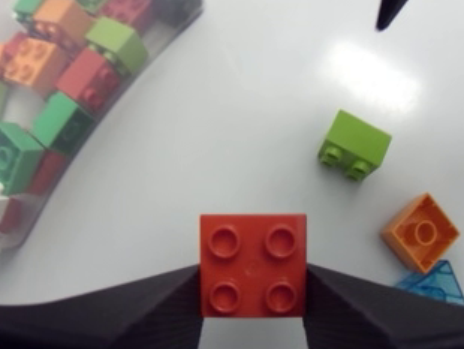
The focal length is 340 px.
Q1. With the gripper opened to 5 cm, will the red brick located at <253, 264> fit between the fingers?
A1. yes

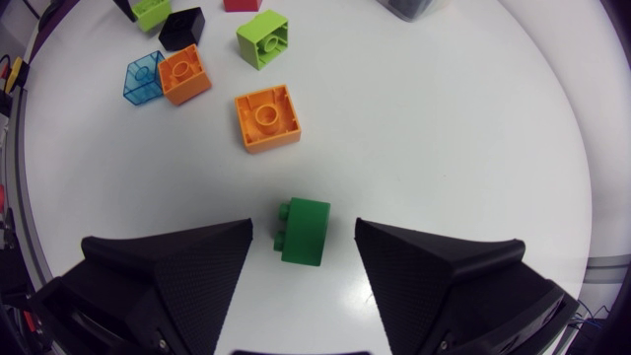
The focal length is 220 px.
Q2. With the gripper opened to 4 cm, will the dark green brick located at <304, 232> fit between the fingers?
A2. yes

